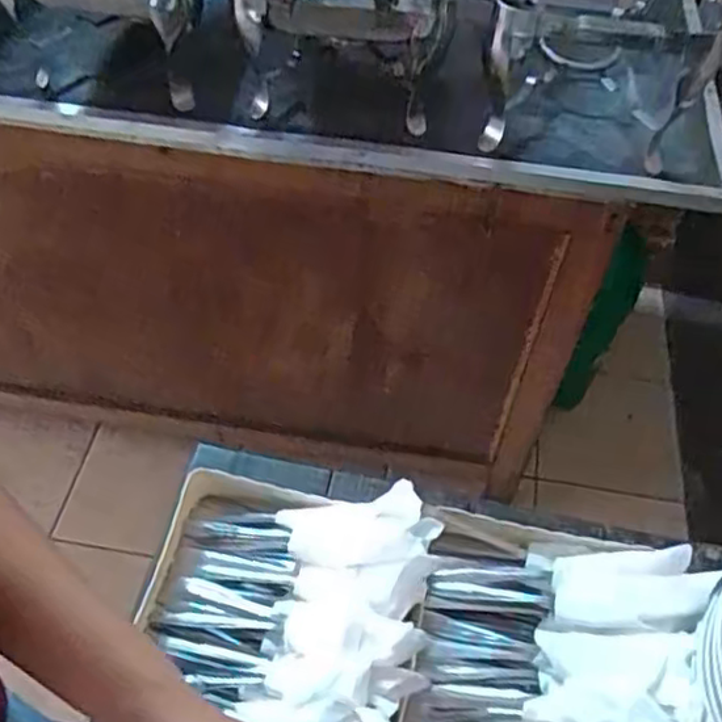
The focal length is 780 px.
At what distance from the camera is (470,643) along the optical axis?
63.8cm

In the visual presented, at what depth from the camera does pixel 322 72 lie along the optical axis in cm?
101.3

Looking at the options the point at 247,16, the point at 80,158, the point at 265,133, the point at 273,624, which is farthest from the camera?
the point at 80,158

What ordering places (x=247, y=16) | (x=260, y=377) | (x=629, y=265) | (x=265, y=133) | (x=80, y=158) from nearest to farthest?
(x=247, y=16) < (x=265, y=133) < (x=80, y=158) < (x=260, y=377) < (x=629, y=265)

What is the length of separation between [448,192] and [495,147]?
3.25 inches

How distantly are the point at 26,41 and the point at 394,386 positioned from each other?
0.722 meters

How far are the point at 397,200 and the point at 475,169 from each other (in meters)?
0.114

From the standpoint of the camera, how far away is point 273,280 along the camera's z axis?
1146 millimetres

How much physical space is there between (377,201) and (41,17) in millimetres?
472

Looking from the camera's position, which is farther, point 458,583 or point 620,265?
point 620,265

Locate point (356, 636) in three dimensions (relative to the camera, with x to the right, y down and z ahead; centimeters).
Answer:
(-0.4, 21.1, 59.4)

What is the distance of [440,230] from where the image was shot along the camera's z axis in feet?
3.392

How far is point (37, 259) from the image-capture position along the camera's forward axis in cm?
117.9

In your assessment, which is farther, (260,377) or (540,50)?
(260,377)

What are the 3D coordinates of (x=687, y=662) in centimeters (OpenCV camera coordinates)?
(23.8, 22.0, 56.6)

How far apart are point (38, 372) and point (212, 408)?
32.6cm

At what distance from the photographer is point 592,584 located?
638 mm

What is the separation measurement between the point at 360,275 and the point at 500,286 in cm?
20.2

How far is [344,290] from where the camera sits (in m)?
1.160

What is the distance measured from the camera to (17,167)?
3.448 feet

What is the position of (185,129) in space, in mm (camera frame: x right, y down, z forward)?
(-211, -278, 929)

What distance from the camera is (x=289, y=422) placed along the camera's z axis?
1.394 meters

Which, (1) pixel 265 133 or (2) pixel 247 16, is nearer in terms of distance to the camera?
(2) pixel 247 16
